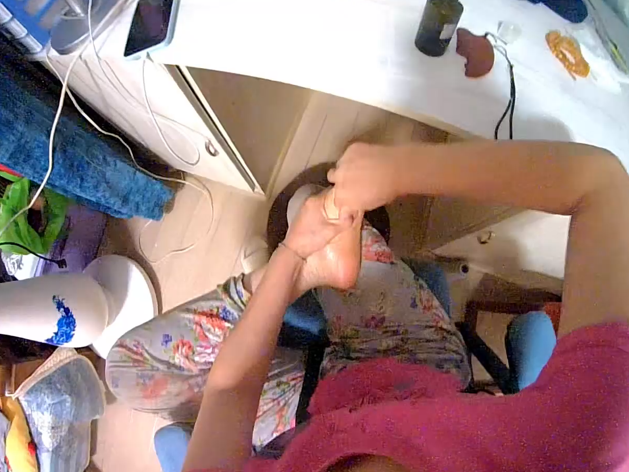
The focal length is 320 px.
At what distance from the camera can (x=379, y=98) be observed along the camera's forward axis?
339 mm

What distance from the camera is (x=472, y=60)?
33.8cm

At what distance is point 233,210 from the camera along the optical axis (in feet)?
3.684

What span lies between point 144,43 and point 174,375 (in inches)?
19.51

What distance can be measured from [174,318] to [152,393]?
12.4cm

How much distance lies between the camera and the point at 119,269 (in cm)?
105.7

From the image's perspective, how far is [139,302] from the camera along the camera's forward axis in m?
1.017

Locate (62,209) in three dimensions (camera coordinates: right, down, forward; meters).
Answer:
(-0.840, -0.086, 0.817)

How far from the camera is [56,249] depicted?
0.810 meters

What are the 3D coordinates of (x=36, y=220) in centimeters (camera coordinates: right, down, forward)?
(-85.2, -4.4, 70.2)

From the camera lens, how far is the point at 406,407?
26.9 cm

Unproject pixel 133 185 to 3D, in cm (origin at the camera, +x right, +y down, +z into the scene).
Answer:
(-54.8, -15.2, 85.1)

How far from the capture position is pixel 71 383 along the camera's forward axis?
32.24 inches

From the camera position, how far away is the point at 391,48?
0.348m
